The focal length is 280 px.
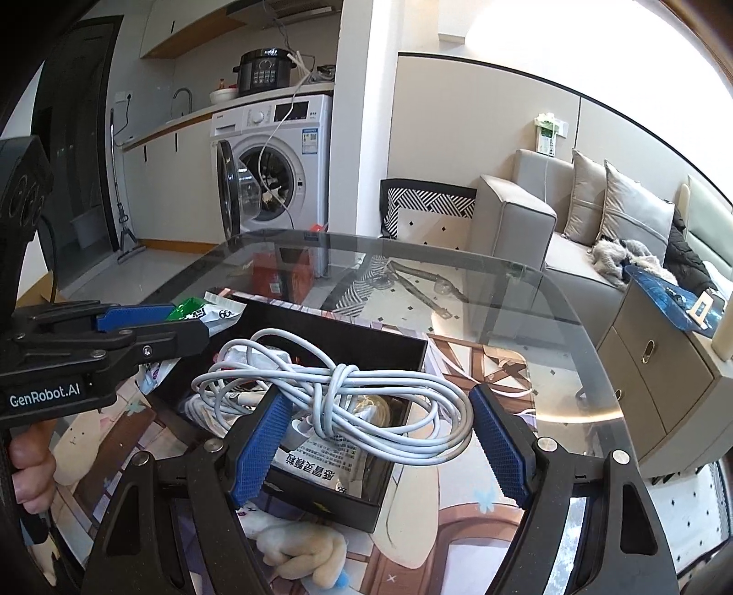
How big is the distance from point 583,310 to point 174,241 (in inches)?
89.12

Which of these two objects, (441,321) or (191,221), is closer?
(441,321)

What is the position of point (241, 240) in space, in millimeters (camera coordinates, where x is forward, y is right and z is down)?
(541, -300, -168)

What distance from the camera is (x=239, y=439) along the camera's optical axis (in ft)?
0.246

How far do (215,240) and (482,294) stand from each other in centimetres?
154.7

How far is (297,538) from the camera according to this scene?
11.1cm

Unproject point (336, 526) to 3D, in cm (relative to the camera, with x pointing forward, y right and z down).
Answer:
(14.5, -2.9, 13.6)

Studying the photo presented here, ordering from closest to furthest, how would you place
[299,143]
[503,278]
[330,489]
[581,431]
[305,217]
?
[330,489], [581,431], [503,278], [299,143], [305,217]

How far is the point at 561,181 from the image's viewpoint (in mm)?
1076

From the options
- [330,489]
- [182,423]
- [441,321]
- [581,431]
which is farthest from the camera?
[441,321]

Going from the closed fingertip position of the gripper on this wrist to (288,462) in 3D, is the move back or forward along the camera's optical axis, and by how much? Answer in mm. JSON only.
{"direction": "forward", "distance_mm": 30}

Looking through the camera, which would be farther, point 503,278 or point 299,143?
point 299,143

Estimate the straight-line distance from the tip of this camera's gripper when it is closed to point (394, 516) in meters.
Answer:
0.100

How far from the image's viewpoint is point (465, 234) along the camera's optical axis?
1520mm

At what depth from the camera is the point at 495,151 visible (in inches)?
47.82

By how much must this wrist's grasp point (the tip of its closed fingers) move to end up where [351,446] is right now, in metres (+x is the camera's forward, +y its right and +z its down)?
(0.030, -0.019, 0.043)

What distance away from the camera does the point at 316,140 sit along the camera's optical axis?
2.968ft

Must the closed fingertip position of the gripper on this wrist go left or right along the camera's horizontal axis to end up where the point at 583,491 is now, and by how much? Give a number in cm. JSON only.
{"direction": "right", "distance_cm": 5.9}

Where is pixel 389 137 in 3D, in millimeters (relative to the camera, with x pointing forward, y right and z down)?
(1315, 52, -982)

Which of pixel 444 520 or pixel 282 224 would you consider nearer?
pixel 444 520

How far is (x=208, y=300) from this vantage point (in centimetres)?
14.7

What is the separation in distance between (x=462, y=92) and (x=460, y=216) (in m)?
0.726

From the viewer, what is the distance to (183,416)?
0.123m

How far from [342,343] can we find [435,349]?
12.1cm

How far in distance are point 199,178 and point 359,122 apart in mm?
969

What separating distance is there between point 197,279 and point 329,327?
1.126 feet

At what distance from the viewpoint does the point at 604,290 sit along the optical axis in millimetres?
743
